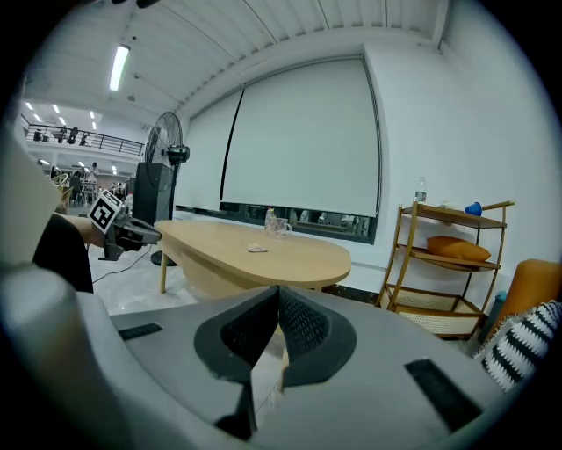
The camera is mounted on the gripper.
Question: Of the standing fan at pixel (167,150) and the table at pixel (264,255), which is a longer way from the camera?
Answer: the standing fan

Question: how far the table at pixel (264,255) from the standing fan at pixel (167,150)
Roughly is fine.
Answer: 1427 millimeters

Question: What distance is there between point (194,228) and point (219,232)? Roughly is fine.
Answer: 148 millimeters

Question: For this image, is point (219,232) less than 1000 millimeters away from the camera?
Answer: yep

